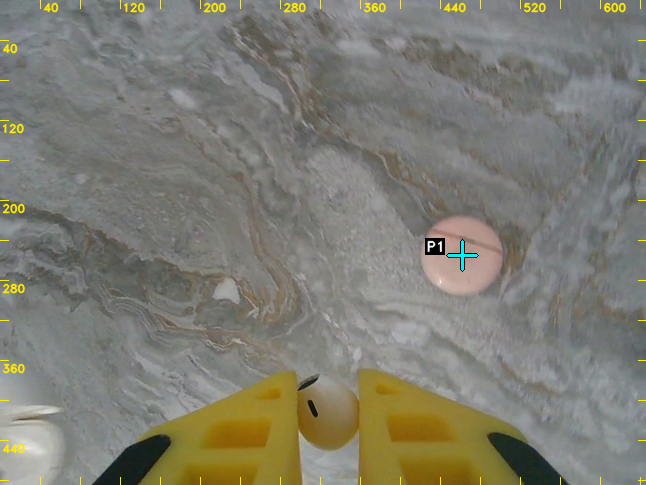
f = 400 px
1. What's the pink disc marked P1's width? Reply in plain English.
The estimated width of the pink disc marked P1 is 4.9 centimetres.
